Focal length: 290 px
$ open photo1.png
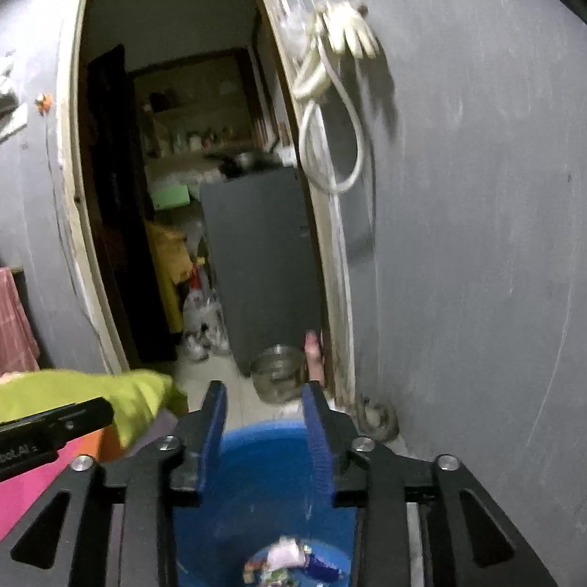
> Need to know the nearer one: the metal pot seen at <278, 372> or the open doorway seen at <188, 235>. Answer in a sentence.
Looking at the metal pot seen at <278, 372> and the open doorway seen at <188, 235>, what sits nearer the lens is the metal pot.
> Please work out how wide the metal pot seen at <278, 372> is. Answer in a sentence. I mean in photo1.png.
The breadth of the metal pot seen at <278, 372> is about 21.1 cm.
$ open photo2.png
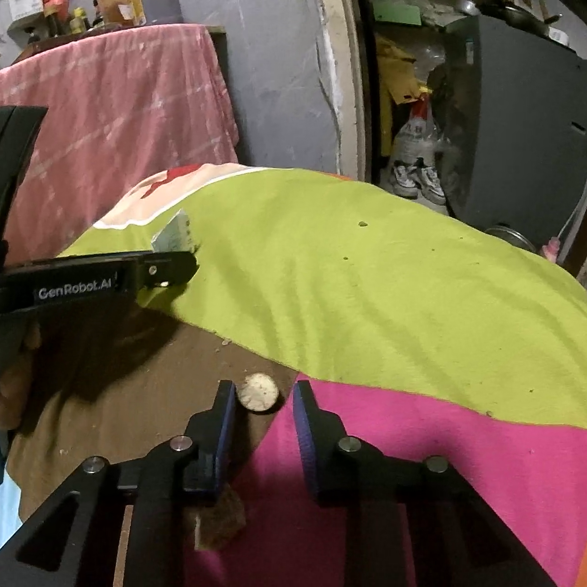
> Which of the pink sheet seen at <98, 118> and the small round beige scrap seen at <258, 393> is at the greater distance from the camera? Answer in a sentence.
Seen from the camera, of the pink sheet seen at <98, 118> and the small round beige scrap seen at <258, 393> the further one is the pink sheet.
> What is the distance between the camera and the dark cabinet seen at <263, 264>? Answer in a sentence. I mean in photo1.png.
Along the camera's viewing axis, the dark cabinet seen at <263, 264> is 115.4 cm out.
